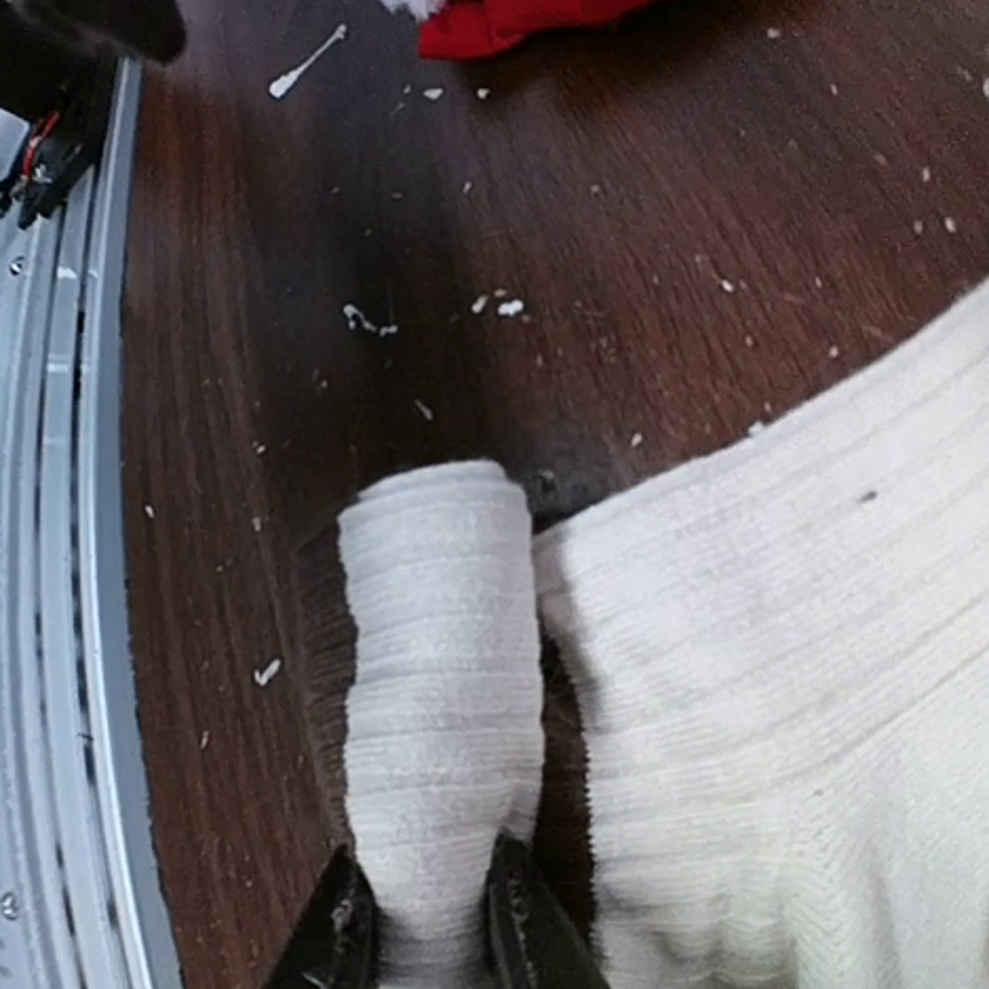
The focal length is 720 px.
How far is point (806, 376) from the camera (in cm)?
8.8
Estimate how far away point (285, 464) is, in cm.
14.7
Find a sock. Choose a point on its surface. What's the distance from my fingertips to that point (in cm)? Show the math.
Where the fingertips would meet: pixel (432, 875), depth ≈ 9.2 cm
Sock: pixel (445, 694), depth ≈ 8.1 cm
Forward = object depth - fingertip depth = 8.1 - 9.2 = -1.1 cm
Right of the fingertips ≈ 0.1 cm
Down from the fingertips ≈ -3.1 cm
Distance = √(forward² + right² + down²) = √((-1.1)² + 0.1² + (-3.1)²) = 3.3 cm
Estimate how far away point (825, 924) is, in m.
0.06
